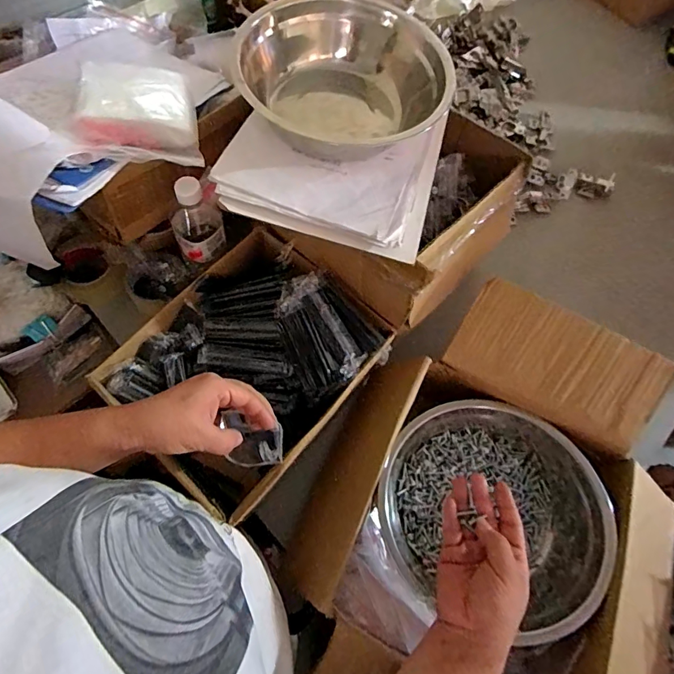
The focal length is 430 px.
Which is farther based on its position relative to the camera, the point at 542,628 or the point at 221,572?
the point at 542,628

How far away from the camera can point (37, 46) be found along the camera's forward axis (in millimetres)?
533

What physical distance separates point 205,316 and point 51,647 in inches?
15.65

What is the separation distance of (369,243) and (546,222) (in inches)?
19.50

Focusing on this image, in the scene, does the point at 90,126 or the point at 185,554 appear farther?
the point at 90,126

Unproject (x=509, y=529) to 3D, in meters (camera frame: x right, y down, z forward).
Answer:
(0.170, 0.190, 0.466)

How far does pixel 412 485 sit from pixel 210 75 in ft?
2.05

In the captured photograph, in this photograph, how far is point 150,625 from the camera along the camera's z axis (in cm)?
26.5

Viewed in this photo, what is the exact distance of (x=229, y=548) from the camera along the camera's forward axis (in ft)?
1.34

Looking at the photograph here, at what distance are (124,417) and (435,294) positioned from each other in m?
0.39

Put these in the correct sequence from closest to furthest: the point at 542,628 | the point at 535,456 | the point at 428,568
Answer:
the point at 542,628
the point at 428,568
the point at 535,456

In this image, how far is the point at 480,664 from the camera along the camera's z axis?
0.40 meters

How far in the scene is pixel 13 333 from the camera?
24.29 inches

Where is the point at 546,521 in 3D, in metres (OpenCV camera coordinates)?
(0.256, 0.224, 0.580)

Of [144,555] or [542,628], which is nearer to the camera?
[144,555]

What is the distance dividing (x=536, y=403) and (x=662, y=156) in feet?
2.38

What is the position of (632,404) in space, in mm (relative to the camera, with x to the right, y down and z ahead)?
(337, 74, 539)

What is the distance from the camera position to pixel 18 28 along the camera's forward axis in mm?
514

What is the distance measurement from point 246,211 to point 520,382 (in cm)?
38.7

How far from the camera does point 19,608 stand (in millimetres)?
223

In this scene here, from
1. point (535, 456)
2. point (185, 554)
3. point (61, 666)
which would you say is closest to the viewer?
point (61, 666)

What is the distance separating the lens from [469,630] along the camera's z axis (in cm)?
41.3

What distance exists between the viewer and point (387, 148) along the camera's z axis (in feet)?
1.68
